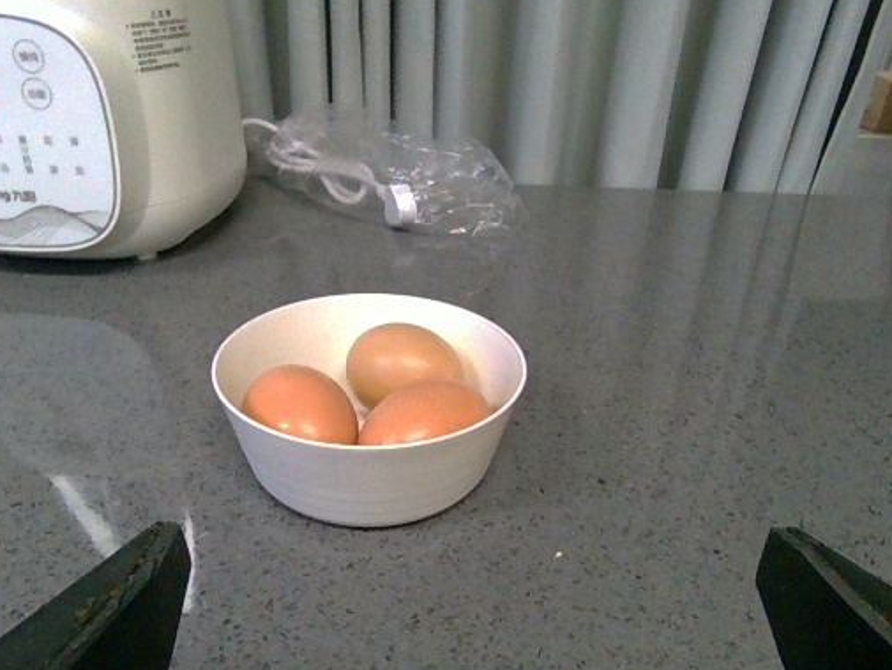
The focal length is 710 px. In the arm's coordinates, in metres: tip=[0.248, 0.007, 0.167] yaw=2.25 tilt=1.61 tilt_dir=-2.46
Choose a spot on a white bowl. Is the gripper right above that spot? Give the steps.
White bowl: pixel (345, 485)
Going straight down, the gripper lands: below the image
Offset right in the image ≈ -0.029 m
Offset up in the image ≈ 0.112 m
Image right, in the arm's axes = (cos(yaw), sin(yaw)) = (cos(2.25), sin(2.25)) = (-0.628, 0.778)
Image up, in the arm's axes = (-sin(yaw), cos(yaw)) = (-0.778, -0.628)
Move = offset right × image right + offset up × image up = -0.029 × (-0.628, 0.778) + 0.112 × (-0.778, -0.628) = (-0.069, -0.093) m
Goal = tip + move = (0.248, 0.007) + (-0.069, -0.093) = (0.179, -0.086) m
Length of the move = √((-0.069)² + (-0.093)²) = 0.116 m
Lined up (within 0.02 m)? 0.116 ≥ 0.02, so no
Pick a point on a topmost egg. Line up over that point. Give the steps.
Topmost egg: pixel (393, 356)
Going straight down, the gripper lands: below the image
Offset right in the image ≈ -0.014 m
Offset up in the image ≈ 0.183 m
Image right, in the arm's axes = (cos(yaw), sin(yaw)) = (cos(2.25), sin(2.25)) = (-0.628, 0.778)
Image up, in the arm's axes = (-sin(yaw), cos(yaw)) = (-0.778, -0.628)
Move = offset right × image right + offset up × image up = -0.014 × (-0.628, 0.778) + 0.183 × (-0.778, -0.628) = (-0.134, -0.126) m
Goal = tip + move = (0.248, 0.007) + (-0.134, -0.126) = (0.114, -0.119) m
Length of the move = √((-0.134)² + (-0.126)²) = 0.184 m
Already lined up (within 0.02 m)? 0.184 ≥ 0.02, so no
